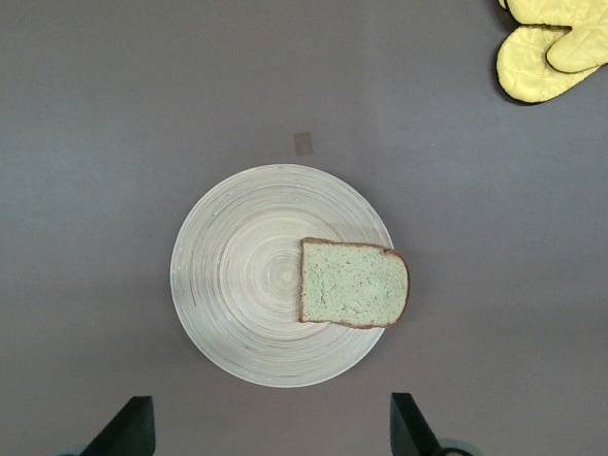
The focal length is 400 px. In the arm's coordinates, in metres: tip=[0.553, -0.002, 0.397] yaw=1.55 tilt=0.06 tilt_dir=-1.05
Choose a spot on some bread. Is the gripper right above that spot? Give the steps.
Bread: at (353, 283)
Going straight down, the gripper lands at: (307, 263)
Offset right in the image ≈ 0.061 m
Offset up in the image ≈ -0.024 m
Image right, in the arm's axes = (cos(yaw), sin(yaw)) = (cos(1.55), sin(1.55)) = (0.021, 1.000)
Image up, in the arm's axes = (-sin(yaw), cos(yaw)) = (-1.000, 0.021)
Move = offset right * image right + offset up * image up = 0.061 * (0.021, 1.000) + (-0.024) * (-1.000, 0.021) = (0.025, 0.060) m
New position = tip + move = (0.553, -0.002) + (0.025, 0.060) = (0.578, 0.058) m
Distance to move = sqrt(0.025^2 + 0.060^2) = 0.065 m
Lined up (within 0.02 m)? 0.065 >= 0.02, so no
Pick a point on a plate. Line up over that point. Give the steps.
Plate: at (246, 287)
Going straight down, the gripper lands at: (307, 263)
Offset right in the image ≈ -0.087 m
Offset up in the image ≈ -0.036 m
Image right, in the arm's axes = (cos(yaw), sin(yaw)) = (cos(1.55), sin(1.55)) = (0.021, 1.000)
Image up, in the arm's axes = (-sin(yaw), cos(yaw)) = (-1.000, 0.021)
Move = offset right * image right + offset up * image up = -0.087 * (0.021, 1.000) + (-0.036) * (-1.000, 0.021) = (0.034, -0.088) m
New position = tip + move = (0.553, -0.002) + (0.034, -0.088) = (0.587, -0.090) m
Distance to move = sqrt(0.034^2 + (-0.088)^2) = 0.094 m
Already lined up (within 0.02 m)? 0.094 >= 0.02, so no
